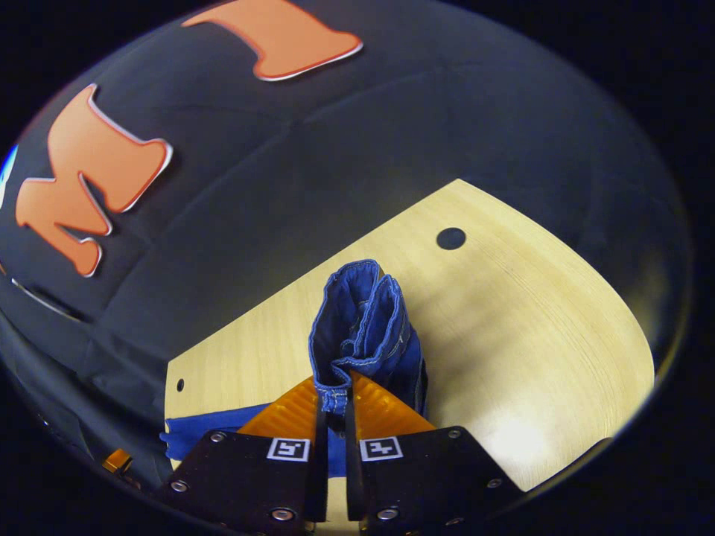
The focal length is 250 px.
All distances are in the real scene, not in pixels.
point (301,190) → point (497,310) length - 34.7 cm
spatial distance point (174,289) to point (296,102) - 45.0 cm
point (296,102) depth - 23.2 cm
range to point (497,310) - 27.5 cm
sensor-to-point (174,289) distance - 38.3 cm
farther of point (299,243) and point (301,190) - point (299,243)
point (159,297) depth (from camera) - 37.6 cm
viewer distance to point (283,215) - 37.0 cm
